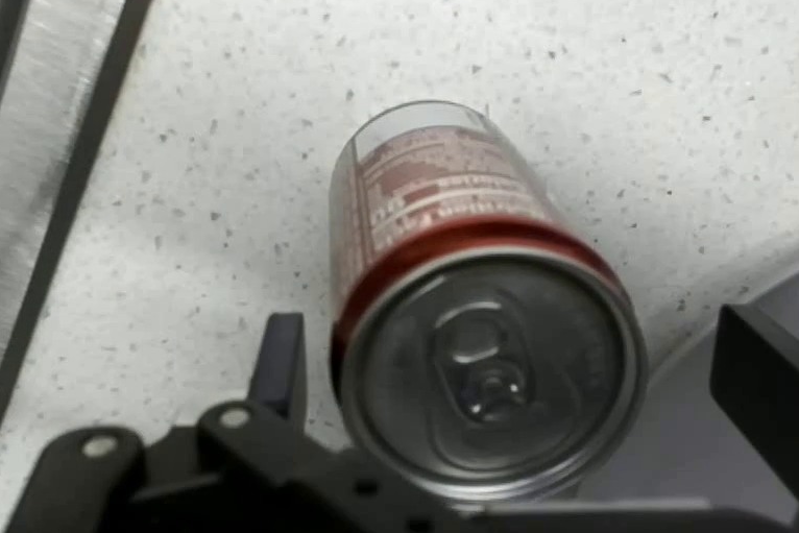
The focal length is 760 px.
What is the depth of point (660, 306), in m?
0.248
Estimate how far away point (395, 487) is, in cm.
8.9
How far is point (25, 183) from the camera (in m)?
0.218
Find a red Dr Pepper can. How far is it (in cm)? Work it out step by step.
Position in the image: (487, 341)
Endpoints: (333, 304), (629, 302)
Size in the image = sqrt((629 - 333)**2 + (304 - 302)**2) = 296 px
Actual size ~ 5.0 cm
Distance = focal length * actual size / size in the image = 760 * 5.0 / 296 = 12.8 cm
